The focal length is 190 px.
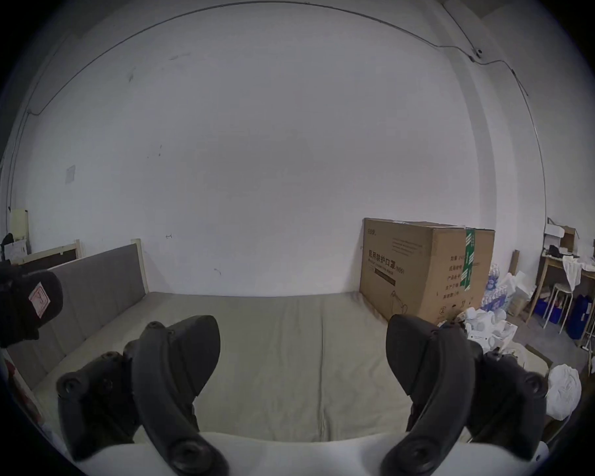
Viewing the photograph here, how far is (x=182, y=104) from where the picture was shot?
2.936 ft

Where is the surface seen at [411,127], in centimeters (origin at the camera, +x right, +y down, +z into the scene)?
(84.7, -82.9, 106.4)

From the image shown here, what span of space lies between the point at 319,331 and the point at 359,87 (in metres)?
1.536

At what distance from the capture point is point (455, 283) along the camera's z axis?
592 millimetres

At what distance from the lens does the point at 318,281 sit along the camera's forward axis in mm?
1164

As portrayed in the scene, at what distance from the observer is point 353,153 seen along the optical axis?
1.062m

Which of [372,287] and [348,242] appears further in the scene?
[348,242]

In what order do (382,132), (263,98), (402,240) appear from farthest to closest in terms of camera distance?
(382,132) > (263,98) > (402,240)

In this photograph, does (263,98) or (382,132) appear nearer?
(263,98)

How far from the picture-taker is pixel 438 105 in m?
1.051

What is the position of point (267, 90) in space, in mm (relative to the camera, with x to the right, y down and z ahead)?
(-201, -950, 947)

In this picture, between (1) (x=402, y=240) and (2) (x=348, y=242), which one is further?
(2) (x=348, y=242)

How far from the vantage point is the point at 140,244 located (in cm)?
99.6

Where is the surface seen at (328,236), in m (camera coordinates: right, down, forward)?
(0.188, -0.012, 1.127)

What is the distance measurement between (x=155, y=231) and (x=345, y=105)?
150.9cm

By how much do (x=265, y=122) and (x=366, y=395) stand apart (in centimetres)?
137.2

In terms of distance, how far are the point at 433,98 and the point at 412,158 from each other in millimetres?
774

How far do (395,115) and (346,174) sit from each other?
64.4 cm

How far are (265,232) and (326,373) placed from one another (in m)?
0.803

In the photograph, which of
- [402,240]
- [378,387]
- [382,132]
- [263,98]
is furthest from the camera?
[382,132]

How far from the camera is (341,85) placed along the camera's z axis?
97.9cm

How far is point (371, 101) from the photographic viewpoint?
1012 mm

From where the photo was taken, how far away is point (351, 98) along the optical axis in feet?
3.281
